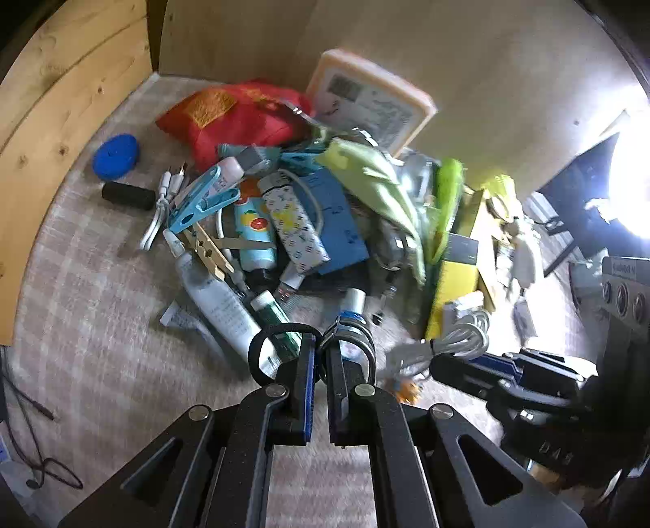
Could you estimate how much farther the spot at pixel (239,330) is from the camera than the spot at pixel (412,414)? Use centimeters. Answer in JSON.
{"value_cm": 4.3}

What's the depth of the spot at pixel (226,345) in this frame? Use centimeters. Answer in JSON.
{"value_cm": 11.3}

The spot at pixel (404,318) closer than the spot at pixel (145,427)? Answer in JSON.
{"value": false}

